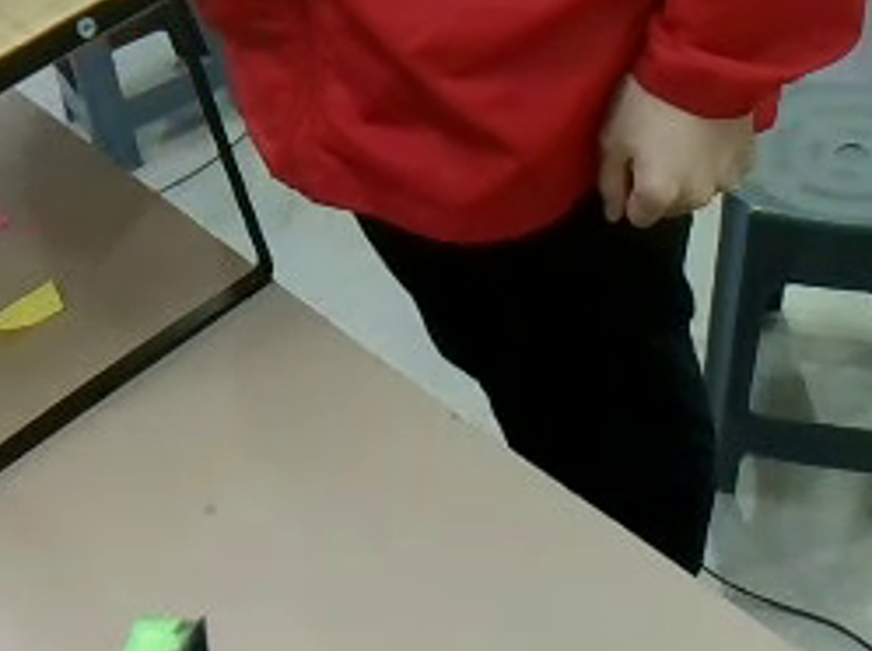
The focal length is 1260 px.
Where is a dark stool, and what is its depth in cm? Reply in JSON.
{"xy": [859, 190], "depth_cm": 127.1}
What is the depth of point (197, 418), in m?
0.514
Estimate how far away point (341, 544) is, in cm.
45.4
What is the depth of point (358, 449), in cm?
48.8
